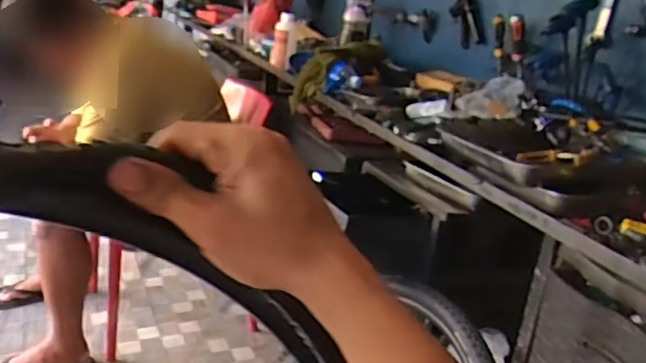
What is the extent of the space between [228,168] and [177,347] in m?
1.781

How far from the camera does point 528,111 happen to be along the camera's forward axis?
1162mm

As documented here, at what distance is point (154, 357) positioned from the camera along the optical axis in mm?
1936

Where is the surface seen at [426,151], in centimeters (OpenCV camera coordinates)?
(20.7, -6.0, 116.9)

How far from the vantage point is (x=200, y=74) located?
1.761 meters

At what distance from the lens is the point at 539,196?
901 millimetres

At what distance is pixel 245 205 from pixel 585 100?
1.177 m

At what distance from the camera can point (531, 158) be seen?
3.132 ft

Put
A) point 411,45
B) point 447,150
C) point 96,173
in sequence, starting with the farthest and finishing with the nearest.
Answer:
point 411,45 → point 447,150 → point 96,173

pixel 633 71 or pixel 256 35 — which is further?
pixel 256 35

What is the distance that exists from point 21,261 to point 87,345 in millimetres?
718

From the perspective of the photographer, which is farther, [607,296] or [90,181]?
[607,296]

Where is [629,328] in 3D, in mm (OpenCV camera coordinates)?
(403, 194, 758)

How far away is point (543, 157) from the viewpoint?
37.63 inches

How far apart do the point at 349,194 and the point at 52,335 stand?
0.970 meters

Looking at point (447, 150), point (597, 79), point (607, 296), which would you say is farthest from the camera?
point (597, 79)

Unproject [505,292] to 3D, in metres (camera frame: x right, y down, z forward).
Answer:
(0.449, 0.272, 1.425)

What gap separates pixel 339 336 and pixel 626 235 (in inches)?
28.30

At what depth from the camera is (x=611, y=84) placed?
1.196 metres

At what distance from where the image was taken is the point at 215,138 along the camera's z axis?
1.025 ft

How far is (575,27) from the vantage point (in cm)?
124.1

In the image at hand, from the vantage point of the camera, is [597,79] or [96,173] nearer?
[96,173]

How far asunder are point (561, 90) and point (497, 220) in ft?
1.097
